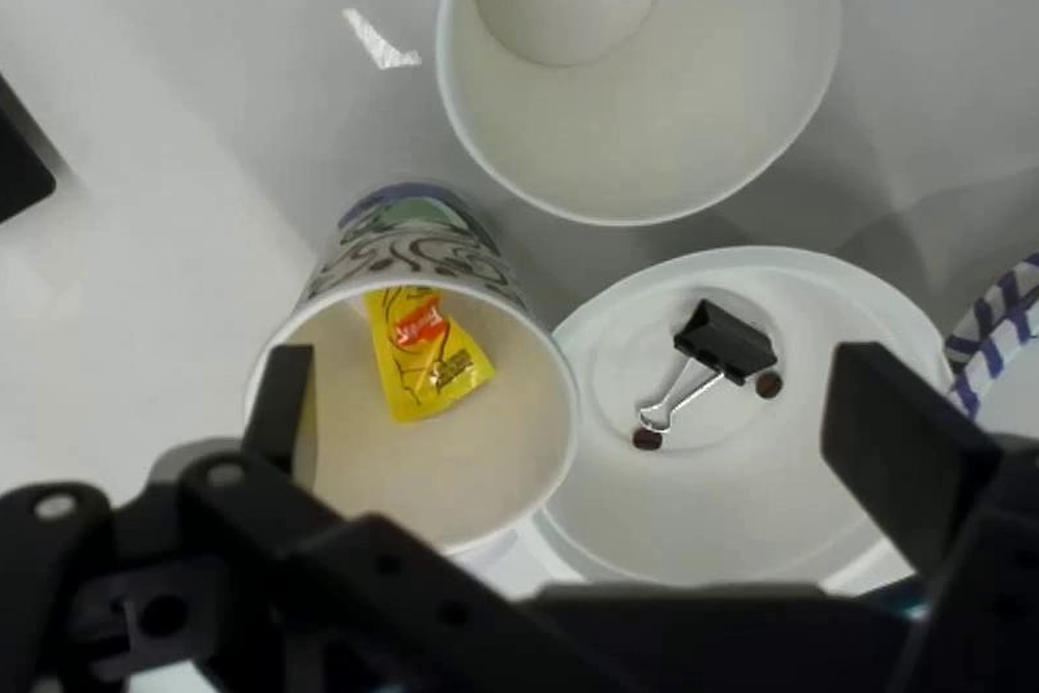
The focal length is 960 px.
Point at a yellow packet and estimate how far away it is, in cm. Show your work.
Pixel: (423, 358)
Edge pixels: (378, 362), (466, 333)
Span in pixels = sqrt((466 - 378)**2 + (362 - 333)**2) = 93 px
Real span ~ 3.1 cm
Depth = focal length * real span / span in pixels = 960 * 3.1 / 93 = 32.0 cm
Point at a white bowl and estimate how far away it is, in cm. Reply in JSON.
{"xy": [703, 526], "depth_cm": 37.0}
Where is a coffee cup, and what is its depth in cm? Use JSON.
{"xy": [456, 470], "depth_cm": 28.1}
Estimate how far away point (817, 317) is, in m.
0.342
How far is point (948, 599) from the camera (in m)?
0.085
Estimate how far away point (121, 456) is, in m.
0.387
